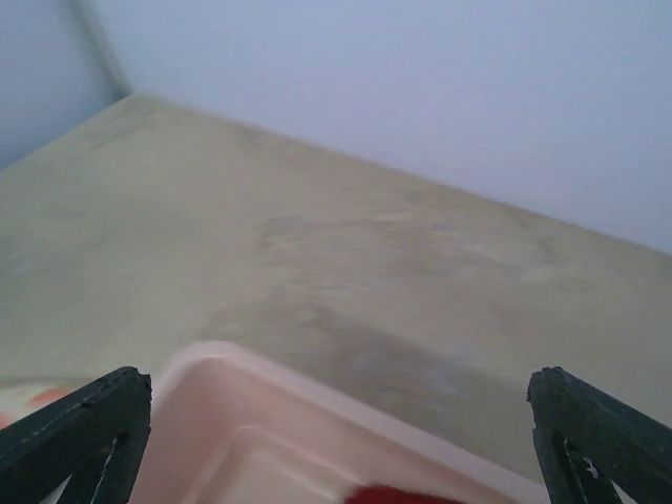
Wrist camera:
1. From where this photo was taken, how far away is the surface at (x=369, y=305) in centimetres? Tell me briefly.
43.8 cm, roughly.
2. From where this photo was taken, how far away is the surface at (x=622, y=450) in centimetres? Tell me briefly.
6.4 cm, roughly.
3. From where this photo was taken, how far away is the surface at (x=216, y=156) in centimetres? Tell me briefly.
63.2 cm, roughly.
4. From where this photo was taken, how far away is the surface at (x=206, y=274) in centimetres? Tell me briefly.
47.9 cm, roughly.
